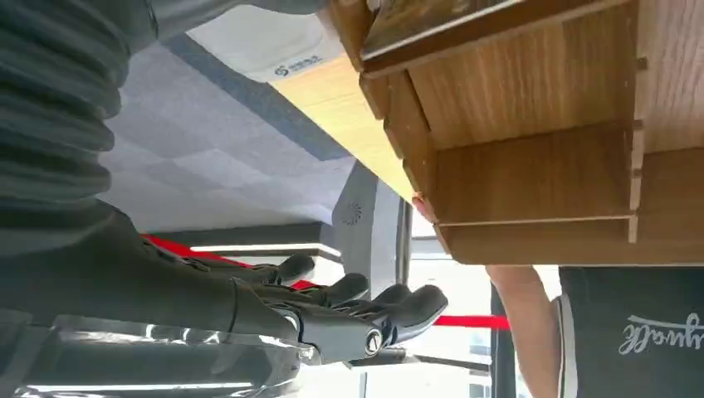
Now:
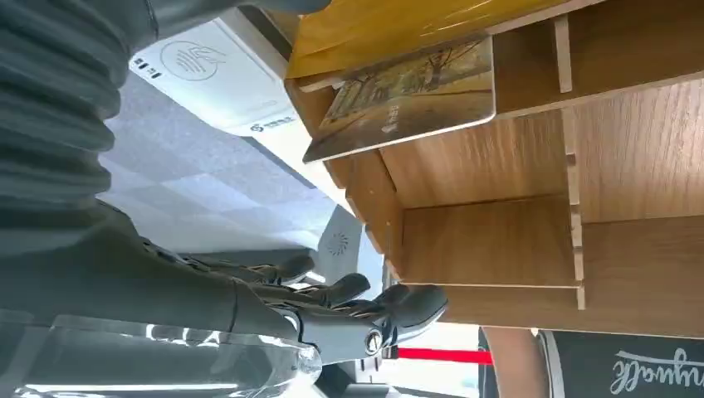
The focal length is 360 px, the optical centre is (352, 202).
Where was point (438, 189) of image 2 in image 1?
[476, 127]
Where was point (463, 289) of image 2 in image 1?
[501, 231]
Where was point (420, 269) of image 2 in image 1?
[456, 209]
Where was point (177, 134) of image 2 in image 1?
[186, 109]
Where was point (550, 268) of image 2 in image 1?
[599, 200]
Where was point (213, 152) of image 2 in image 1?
[224, 127]
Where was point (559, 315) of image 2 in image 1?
[606, 250]
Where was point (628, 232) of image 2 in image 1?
[683, 163]
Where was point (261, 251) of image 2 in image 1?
[274, 226]
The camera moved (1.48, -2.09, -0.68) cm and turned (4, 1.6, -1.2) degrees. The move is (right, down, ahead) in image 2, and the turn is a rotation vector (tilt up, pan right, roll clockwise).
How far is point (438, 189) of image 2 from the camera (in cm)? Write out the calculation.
Match in image 1: (476, 127)
Lens distortion: small
Corrected for the turn = (476, 127) rotated by (-4, -1.6, 1.2) degrees = (465, 156)
Disparity in y = 156 - 189 = -33 px
Pixels from centre = 156 - 202 = -46 px
Depth = (focal length * move down - pixels from centre * move ahead) / disparity = (360 * (-2.09) - (-46) * (-0.68)) / (-33) = (-752.4 - 31.28) / (-33) = -783.68 / (-33) = 23.7 cm
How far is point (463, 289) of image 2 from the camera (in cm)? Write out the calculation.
Match in image 1: (501, 231)
Lens distortion: small
Corrected for the turn = (501, 231) rotated by (-4, -1.6, 1.2) degrees = (490, 259)
Disparity in y = 259 - 289 = -30 px
Pixels from centre = 259 - 202 = 57 px
Depth = (focal length * move down - pixels from centre * move ahead) / disparity = (360 * (-2.09) - 57 * (-0.68)) / (-30) = (-752.4 - (-38.76)) / (-30) = -713.64 / (-30) = 23.8 cm
